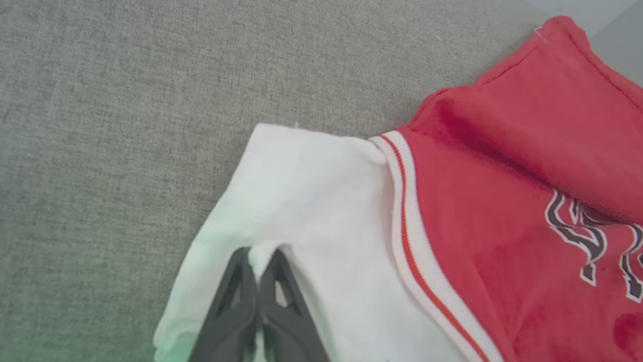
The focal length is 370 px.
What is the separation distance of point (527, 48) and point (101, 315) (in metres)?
0.274

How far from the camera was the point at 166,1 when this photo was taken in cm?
14.7

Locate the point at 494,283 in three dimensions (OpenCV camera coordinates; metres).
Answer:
(0.066, 0.040, 0.154)

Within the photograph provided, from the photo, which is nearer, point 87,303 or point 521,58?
point 87,303

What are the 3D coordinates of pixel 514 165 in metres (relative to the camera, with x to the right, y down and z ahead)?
(0.090, -0.007, 0.191)

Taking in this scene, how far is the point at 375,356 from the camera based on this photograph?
0.114 metres

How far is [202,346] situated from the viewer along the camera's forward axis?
0.063m

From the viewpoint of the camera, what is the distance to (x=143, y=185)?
0.356ft

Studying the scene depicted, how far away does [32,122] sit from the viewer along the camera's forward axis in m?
0.101

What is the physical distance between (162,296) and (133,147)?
48 millimetres

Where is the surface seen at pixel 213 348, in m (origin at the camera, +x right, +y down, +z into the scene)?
(-0.019, 0.030, 0.063)

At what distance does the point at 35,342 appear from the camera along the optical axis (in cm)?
8.2

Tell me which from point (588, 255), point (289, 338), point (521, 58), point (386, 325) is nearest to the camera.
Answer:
point (289, 338)

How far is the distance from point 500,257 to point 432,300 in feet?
0.160

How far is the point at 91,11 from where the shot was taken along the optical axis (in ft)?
0.424

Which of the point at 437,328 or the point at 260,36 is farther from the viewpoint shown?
the point at 260,36

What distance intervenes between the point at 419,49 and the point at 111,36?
14.6cm

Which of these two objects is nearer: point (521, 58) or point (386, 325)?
point (386, 325)

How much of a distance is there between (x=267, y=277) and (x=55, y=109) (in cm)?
8.6

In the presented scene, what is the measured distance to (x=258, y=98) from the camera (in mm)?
142

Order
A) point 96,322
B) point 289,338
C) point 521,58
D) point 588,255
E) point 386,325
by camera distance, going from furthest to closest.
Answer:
point 521,58
point 588,255
point 386,325
point 96,322
point 289,338

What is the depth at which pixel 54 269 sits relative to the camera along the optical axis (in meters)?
0.090

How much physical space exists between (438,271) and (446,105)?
0.074 m
